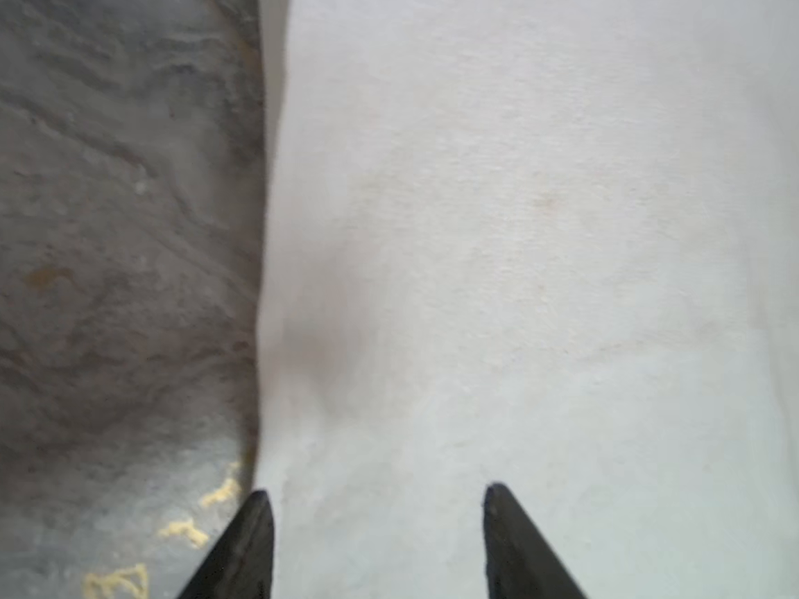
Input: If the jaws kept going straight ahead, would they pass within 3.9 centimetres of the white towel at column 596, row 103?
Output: No
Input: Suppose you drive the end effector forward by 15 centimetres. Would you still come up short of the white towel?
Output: No
